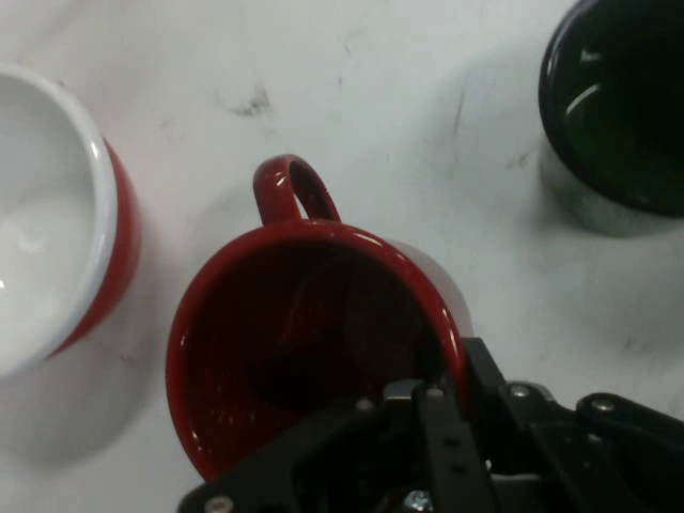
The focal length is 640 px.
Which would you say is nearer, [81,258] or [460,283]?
[460,283]

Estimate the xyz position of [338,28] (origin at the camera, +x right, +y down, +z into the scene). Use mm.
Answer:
(-2, -113, 323)

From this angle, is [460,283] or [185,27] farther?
[185,27]

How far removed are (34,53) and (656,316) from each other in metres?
0.350

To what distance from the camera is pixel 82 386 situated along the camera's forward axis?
331mm

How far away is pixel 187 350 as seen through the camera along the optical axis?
19.5 cm

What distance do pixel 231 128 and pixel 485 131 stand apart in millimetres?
127

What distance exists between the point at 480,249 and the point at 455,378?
0.461 feet

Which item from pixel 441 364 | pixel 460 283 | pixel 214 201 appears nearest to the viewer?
pixel 441 364

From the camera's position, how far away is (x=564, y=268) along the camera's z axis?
28.3 cm

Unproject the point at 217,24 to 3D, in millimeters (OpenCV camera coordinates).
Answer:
(-65, -121, 340)

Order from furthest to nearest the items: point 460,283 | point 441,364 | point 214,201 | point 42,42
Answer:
1. point 42,42
2. point 214,201
3. point 460,283
4. point 441,364

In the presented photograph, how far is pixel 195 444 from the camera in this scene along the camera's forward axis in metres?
0.192

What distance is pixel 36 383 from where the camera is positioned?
337 mm

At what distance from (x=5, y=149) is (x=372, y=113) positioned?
18.5 cm

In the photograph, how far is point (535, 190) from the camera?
290 millimetres

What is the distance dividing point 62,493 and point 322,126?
22.4 centimetres

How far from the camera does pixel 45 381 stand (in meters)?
0.336

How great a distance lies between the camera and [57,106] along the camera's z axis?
0.287 metres

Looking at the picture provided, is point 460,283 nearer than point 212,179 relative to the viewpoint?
Yes

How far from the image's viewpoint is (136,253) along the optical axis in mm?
321

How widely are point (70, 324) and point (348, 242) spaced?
151mm

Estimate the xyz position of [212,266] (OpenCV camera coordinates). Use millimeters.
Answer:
(-38, 3, 189)
